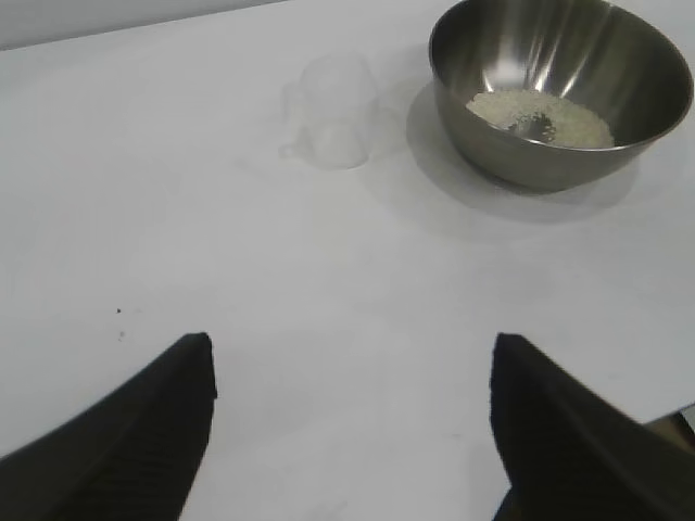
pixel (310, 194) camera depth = 47.3 cm
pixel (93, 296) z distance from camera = 40.9 cm
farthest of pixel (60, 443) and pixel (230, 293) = pixel (230, 293)
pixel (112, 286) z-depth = 41.5 cm
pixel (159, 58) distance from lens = 57.5 cm
